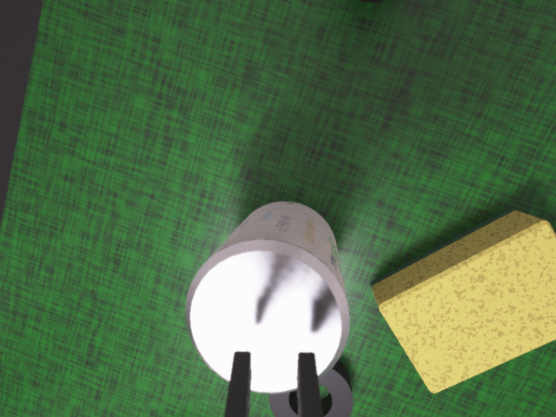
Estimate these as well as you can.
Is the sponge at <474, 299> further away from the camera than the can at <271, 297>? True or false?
true

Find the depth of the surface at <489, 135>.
23.4 cm

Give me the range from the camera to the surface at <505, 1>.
21.9 cm

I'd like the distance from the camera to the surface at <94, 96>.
25.7 cm

